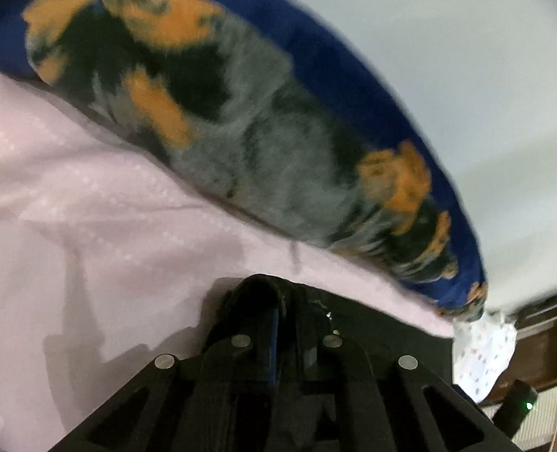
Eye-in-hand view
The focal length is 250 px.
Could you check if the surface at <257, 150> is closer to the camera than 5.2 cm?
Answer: No
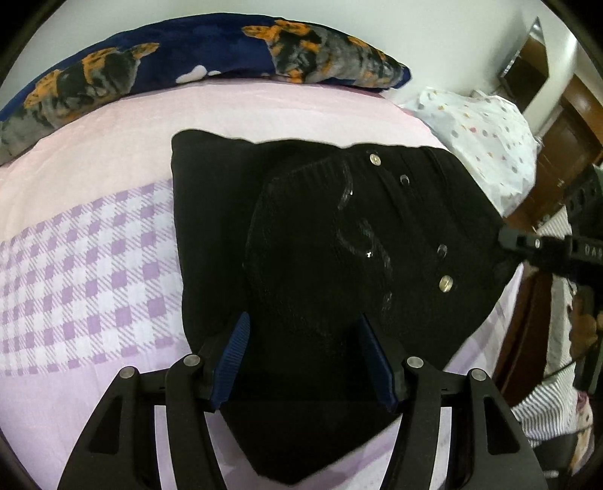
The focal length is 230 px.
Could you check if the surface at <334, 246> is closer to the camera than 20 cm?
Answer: Yes
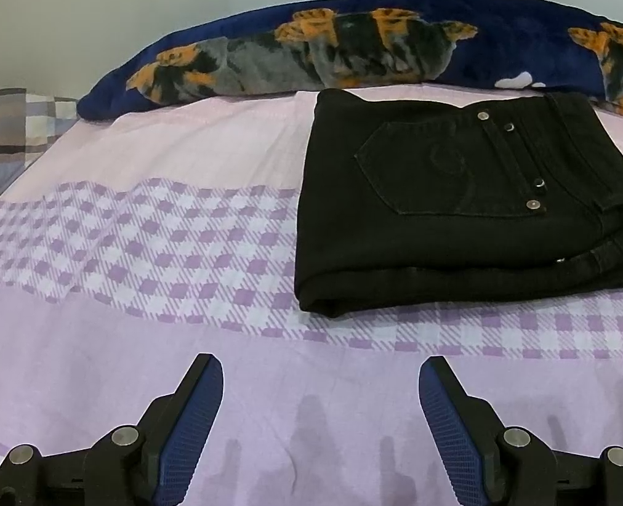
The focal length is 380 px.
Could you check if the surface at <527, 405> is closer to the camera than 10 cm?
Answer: No
